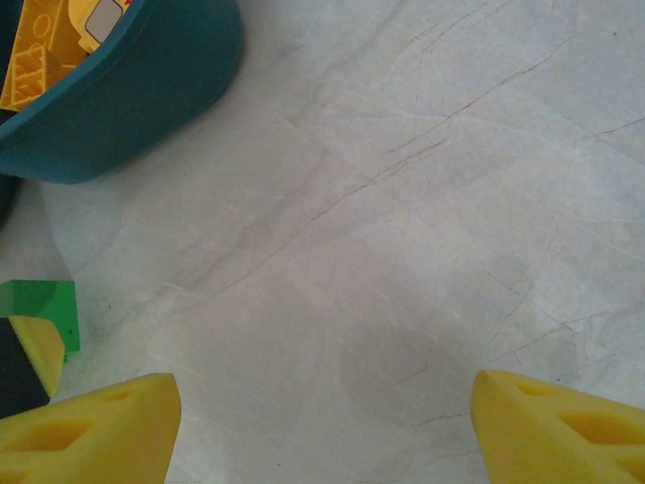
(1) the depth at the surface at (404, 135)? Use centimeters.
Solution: 15.4
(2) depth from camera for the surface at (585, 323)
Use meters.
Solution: 0.125
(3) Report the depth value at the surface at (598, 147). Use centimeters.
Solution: 12.9
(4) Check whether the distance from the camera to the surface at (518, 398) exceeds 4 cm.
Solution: Yep
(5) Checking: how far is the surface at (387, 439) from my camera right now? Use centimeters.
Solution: 14.4
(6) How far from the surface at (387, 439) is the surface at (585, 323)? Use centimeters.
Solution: 7.8
